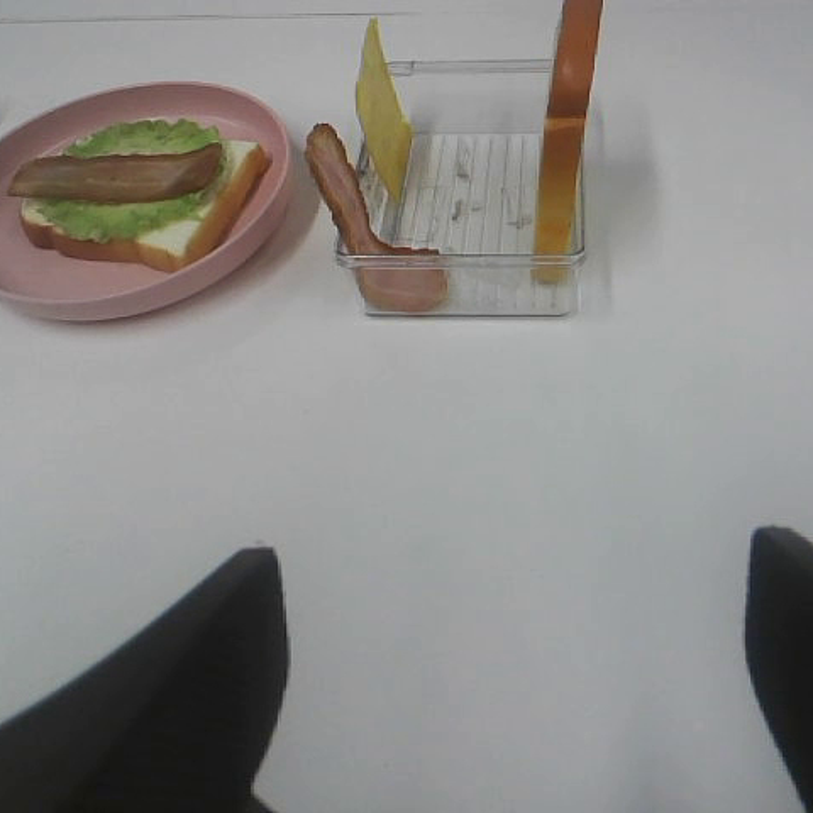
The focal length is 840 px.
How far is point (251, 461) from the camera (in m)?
0.414
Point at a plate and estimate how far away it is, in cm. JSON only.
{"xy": [46, 283], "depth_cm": 49.1}
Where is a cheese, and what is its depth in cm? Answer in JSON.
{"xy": [388, 131], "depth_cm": 52.9}
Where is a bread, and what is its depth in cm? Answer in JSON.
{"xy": [176, 244], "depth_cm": 48.3}
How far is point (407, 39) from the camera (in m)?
0.659
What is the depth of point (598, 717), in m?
0.331
